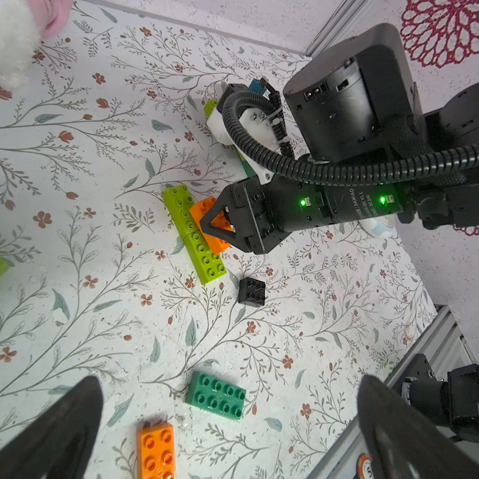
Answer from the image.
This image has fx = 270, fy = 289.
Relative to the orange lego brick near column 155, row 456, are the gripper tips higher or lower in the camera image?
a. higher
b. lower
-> a. higher
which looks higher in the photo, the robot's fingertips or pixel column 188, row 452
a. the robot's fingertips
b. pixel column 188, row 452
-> a. the robot's fingertips
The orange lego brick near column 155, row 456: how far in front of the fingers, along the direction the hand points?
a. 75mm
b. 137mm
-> a. 75mm
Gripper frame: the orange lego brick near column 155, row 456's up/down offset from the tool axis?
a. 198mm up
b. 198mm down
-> b. 198mm down
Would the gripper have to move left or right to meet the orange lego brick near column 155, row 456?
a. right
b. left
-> b. left
